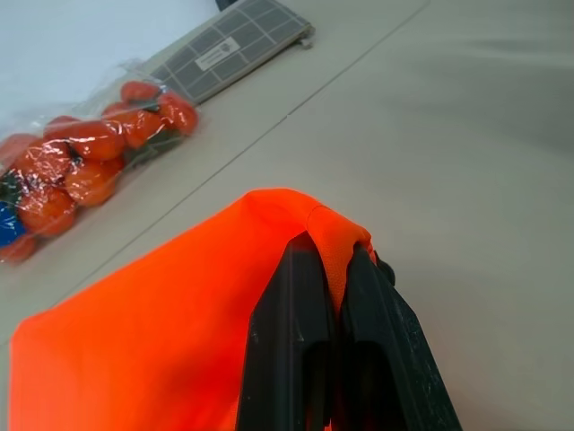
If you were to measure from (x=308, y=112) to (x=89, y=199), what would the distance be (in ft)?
0.70

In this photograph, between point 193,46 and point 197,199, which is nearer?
point 197,199

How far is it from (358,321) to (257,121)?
29.5 cm

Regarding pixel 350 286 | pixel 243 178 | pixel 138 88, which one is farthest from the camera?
pixel 138 88

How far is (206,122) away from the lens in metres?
0.37

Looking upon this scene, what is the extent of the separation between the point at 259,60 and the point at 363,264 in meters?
0.38

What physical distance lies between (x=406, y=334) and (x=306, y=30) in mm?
413

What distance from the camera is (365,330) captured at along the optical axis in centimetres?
6.2

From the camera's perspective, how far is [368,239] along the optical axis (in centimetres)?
8.0

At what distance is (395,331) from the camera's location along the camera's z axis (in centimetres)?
6.2

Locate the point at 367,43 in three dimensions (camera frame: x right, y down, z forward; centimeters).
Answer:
(8.5, -18.0, 36.5)

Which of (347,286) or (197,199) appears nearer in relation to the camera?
(347,286)

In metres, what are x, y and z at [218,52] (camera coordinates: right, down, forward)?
(-0.079, -0.193, 0.413)

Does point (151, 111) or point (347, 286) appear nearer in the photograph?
point (347, 286)

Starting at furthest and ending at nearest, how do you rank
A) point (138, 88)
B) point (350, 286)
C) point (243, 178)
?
point (138, 88) > point (243, 178) > point (350, 286)

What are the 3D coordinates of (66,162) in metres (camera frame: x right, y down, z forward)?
(-0.193, -0.048, 0.309)

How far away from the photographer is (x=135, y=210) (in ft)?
1.01

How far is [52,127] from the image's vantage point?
316 mm

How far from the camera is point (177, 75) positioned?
1.369 feet

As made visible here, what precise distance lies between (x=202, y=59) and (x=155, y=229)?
23.8 centimetres

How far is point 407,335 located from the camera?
0.06 meters

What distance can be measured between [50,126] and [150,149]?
90 millimetres

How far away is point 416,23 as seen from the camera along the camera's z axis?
1.177ft
